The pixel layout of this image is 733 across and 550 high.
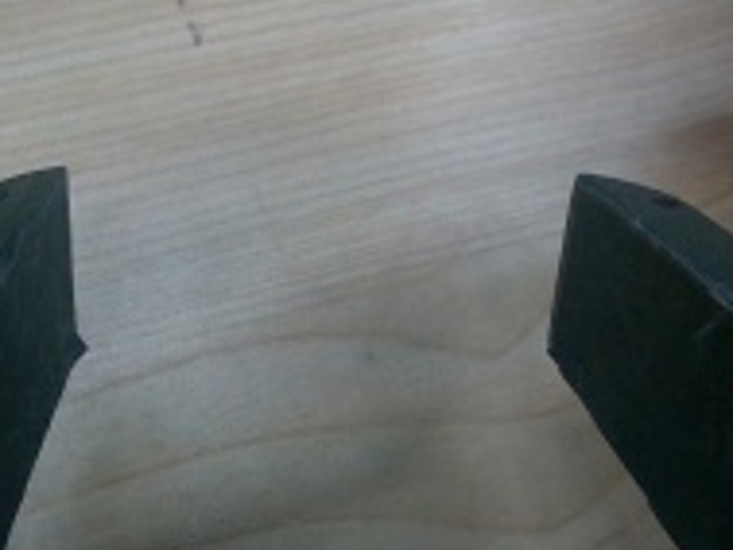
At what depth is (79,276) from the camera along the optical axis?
126mm

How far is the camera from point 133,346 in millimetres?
123

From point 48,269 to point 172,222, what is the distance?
0.04 metres

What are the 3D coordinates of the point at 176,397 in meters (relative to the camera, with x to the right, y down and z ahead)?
(-0.028, 0.018, 0.121)

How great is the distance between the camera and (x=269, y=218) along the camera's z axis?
0.14m

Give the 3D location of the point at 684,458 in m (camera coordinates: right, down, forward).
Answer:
(0.029, 0.017, 0.085)

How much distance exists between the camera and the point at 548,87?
154mm

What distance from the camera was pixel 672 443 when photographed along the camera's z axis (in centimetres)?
8.7

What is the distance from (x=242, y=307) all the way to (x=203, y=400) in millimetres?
15

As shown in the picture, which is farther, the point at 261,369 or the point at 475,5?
the point at 475,5

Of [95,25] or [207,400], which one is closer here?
[207,400]

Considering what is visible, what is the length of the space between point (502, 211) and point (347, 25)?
45 millimetres

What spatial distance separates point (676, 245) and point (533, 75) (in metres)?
0.07

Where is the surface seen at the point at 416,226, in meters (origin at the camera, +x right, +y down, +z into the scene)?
(0.008, -0.008, 0.138)

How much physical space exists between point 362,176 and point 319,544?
58 millimetres

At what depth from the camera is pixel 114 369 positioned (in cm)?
12.1

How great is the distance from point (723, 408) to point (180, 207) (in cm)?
8.4

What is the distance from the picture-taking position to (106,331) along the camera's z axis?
123mm

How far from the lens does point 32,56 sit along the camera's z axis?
141 mm

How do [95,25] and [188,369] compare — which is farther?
[95,25]

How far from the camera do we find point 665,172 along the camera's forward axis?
0.491ft
